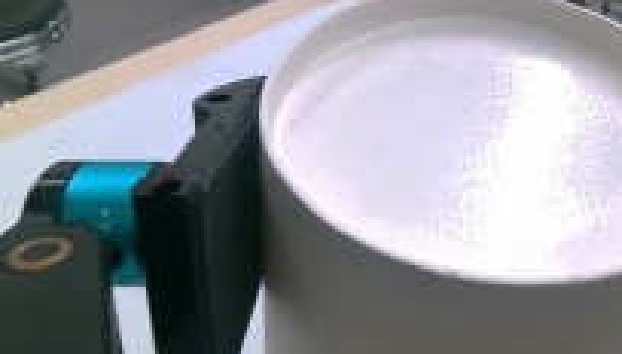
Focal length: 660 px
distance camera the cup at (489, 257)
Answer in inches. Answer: ~2.9 inches
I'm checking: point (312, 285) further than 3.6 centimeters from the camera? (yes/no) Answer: Yes
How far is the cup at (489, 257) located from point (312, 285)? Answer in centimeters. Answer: ~2.1 centimeters
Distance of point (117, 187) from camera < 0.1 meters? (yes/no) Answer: Yes
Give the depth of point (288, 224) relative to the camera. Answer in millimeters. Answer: ~80 millimeters
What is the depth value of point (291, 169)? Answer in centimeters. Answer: ~8.2 centimeters
